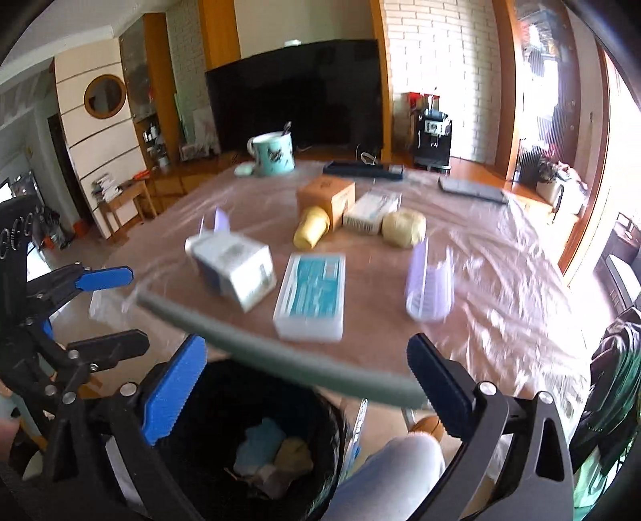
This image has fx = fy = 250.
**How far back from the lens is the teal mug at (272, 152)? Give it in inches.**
18.1 inches

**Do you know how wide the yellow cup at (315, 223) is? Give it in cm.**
3.0 centimeters

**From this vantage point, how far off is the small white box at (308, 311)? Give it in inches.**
7.4 inches

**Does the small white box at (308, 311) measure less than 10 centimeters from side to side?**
Yes

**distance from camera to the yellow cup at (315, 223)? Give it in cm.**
27.9 centimeters

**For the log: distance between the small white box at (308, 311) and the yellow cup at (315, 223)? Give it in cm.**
12.5 centimeters

